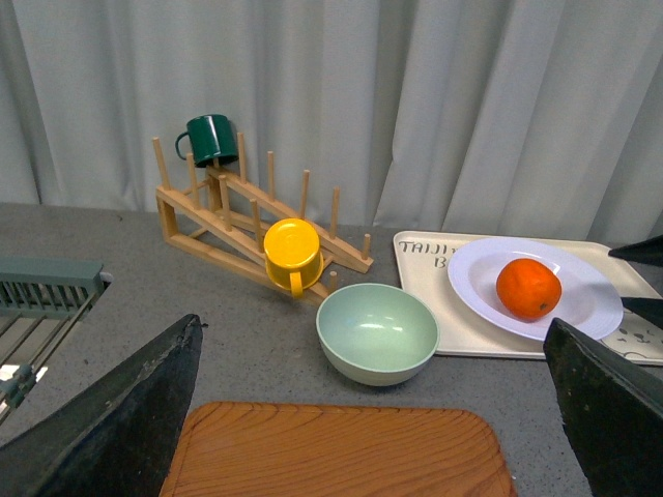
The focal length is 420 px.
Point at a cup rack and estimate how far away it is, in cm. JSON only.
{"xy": [205, 216], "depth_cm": 59.1}
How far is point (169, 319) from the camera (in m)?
0.528
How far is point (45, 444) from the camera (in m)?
0.060
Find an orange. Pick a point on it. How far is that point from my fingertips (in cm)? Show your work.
Where the fingertips would meet: at (372, 330), depth: about 10.2 cm
Orange: at (528, 289), depth: about 51.9 cm
Forward = object depth - fingertip depth = 51.9 - 10.2 = 41.7 cm
Right of the fingertips: about 24.0 cm
Down from the fingertips: about 2.5 cm
Straight-line distance = sqrt(forward^2 + right^2 + down^2) = sqrt(41.7^2 + 24.0^2 + 2.5^2) = 48.2 cm
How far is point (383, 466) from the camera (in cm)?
37.0
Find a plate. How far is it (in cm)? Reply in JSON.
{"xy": [591, 302], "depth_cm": 57.3}
